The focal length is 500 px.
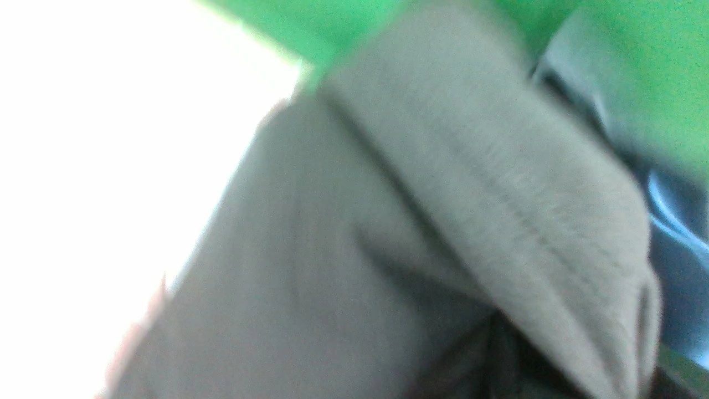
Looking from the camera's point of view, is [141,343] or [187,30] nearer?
[141,343]

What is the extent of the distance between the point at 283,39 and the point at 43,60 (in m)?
0.15

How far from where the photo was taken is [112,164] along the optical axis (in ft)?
0.97

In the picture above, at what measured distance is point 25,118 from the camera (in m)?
0.29

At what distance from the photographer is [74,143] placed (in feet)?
0.96

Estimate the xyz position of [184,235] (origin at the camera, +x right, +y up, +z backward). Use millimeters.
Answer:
(-103, -15, -287)

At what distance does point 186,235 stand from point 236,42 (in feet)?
0.51

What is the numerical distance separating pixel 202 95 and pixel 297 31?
9.1 centimetres

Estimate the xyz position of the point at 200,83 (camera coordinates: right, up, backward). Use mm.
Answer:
(-110, 84, -338)

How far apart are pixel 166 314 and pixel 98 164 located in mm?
101

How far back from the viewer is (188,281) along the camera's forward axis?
267 millimetres

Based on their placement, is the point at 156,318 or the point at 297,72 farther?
the point at 297,72

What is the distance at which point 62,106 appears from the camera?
300 millimetres

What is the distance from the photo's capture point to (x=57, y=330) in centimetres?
25.2

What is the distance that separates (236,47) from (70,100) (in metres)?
0.11

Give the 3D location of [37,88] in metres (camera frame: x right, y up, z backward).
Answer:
(-0.194, 0.071, -0.299)

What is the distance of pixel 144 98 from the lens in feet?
1.05

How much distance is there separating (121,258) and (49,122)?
9.5 cm

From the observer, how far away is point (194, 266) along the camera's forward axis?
271 millimetres

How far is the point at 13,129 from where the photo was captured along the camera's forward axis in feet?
0.94

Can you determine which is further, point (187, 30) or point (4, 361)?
point (187, 30)
